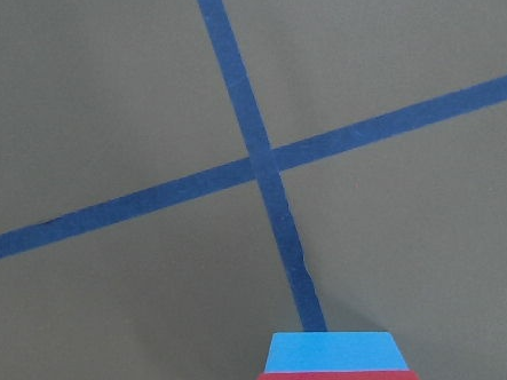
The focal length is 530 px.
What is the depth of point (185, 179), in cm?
22.5
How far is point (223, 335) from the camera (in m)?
0.23
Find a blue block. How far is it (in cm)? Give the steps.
Location: (295, 353)
Opposite edges: (269, 352), (398, 350)
Size in pixels = sqrt((398 - 269)^2 + (352 - 350)^2) = 129 px
Actual size ≈ 4.7 cm
Distance from the camera = focal length * actual size / size in pixels = 530 * 4.7 / 129 = 19.3 cm
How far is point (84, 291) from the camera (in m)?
0.23
